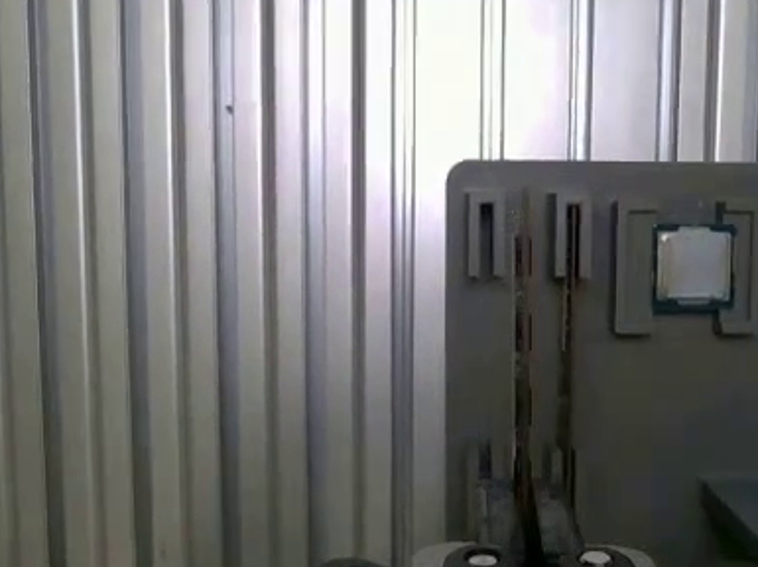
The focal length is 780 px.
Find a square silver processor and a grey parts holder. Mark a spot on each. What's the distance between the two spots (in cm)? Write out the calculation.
Square silver processor: pixel (692, 252), depth ≈ 33.3 cm
Grey parts holder: pixel (688, 396), depth ≈ 35.0 cm
Difference in the image plane ≈ 6.4 cm
Depth difference = 35.0 − 33.3 = 1.7 cm
Total distance = √(difference in the image plane² + depth difference²) = √(6.4² + 1.7²) = 6.6 cm
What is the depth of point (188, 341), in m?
0.349
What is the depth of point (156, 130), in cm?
34.0
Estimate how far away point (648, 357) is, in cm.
34.8
